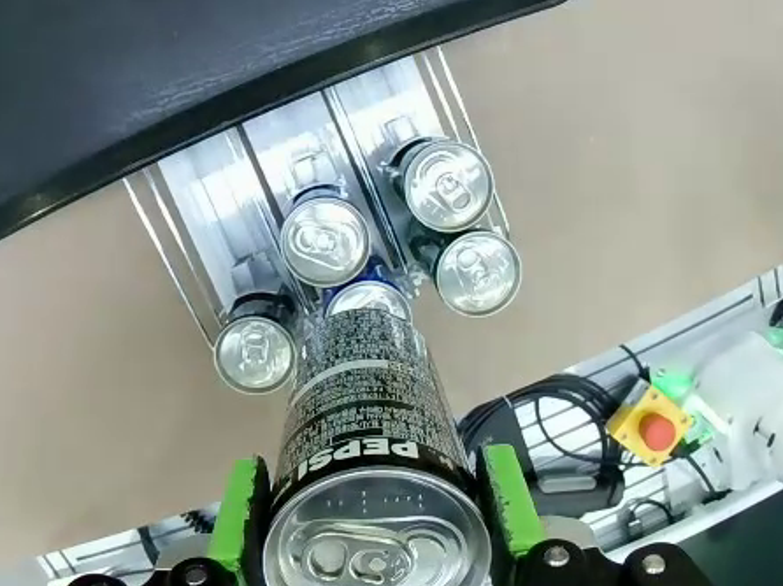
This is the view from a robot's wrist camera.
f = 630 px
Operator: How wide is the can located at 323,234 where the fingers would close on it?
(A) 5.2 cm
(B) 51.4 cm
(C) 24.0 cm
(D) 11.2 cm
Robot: (A)
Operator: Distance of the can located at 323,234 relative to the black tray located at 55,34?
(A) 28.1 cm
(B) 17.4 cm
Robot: (A)
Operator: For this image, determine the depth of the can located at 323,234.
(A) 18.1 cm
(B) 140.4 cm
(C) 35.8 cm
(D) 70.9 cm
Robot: (C)
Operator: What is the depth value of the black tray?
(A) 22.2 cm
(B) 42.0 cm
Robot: (B)
